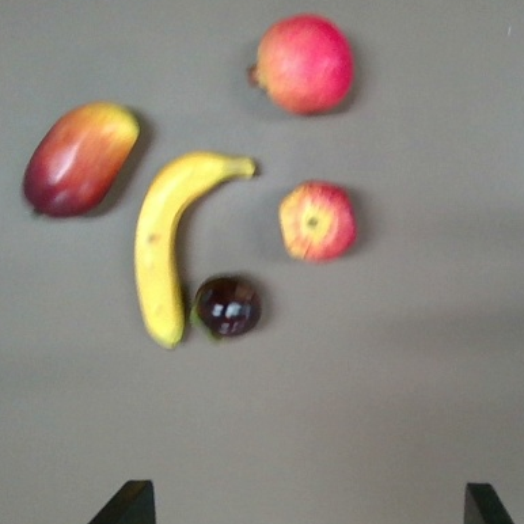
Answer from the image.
Estimate how far the banana near (166, 239) lies from the apple near (318, 220) in the physical scene. Give it in cm. Just the number.

14.4

10 cm wide hole, the apple pass or not
Yes or no?

Yes.

depth from camera for the banana
Give it in cm. Just the number.

47.4

